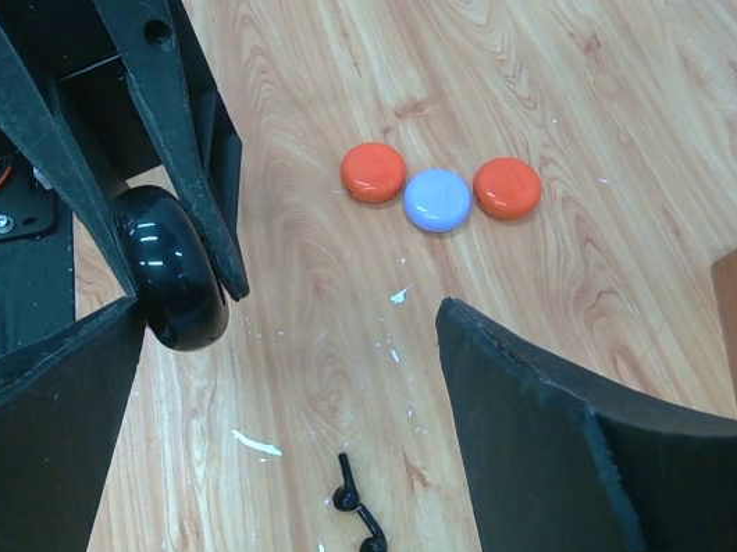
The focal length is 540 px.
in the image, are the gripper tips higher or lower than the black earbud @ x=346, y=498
higher
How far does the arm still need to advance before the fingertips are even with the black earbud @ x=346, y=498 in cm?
0.8cm
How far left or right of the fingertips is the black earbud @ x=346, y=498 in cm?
right: 2.6cm
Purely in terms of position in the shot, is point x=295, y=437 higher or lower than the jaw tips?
lower
